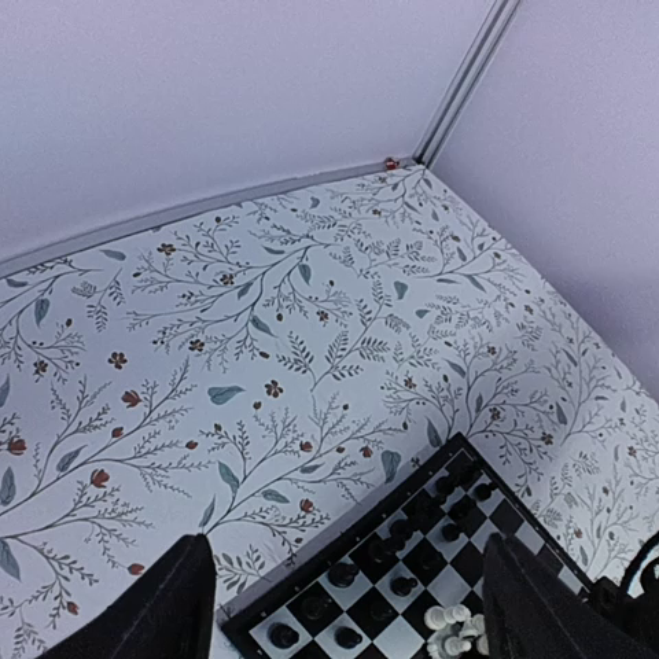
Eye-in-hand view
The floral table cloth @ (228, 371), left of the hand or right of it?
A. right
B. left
B.
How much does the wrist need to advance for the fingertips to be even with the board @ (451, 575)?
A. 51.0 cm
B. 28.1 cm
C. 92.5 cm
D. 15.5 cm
D.
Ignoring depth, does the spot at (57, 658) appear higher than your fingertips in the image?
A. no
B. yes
A.
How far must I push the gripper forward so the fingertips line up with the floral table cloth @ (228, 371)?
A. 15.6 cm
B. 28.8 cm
B.
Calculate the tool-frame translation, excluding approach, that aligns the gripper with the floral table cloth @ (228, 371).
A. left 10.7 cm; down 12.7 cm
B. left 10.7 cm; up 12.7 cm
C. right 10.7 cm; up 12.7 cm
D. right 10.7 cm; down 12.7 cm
A.
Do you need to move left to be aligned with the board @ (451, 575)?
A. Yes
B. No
B.
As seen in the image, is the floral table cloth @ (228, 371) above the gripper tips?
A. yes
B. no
A.
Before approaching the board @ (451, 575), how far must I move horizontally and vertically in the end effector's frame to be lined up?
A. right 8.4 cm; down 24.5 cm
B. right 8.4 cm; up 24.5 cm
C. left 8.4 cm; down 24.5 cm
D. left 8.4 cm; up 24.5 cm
A.
